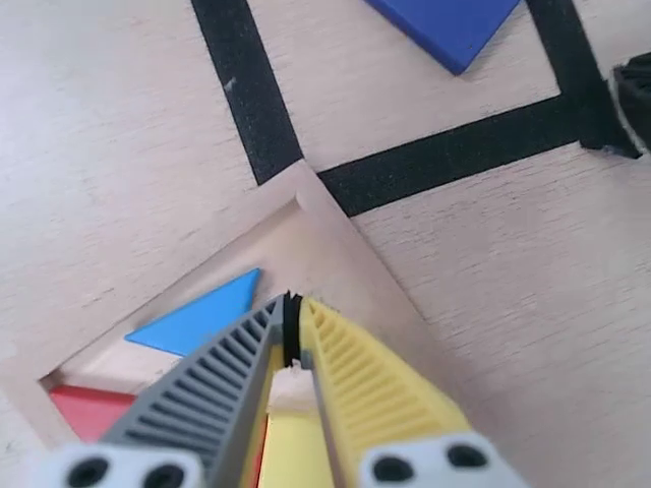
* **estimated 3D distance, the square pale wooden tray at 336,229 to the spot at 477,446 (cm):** 9.7
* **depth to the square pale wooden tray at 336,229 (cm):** 16.3
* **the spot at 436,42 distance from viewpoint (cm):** 16.2
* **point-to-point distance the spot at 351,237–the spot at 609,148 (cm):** 10.3
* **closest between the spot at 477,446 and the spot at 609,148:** spot at 477,446
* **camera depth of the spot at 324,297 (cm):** 16.3
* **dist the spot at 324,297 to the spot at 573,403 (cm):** 10.1
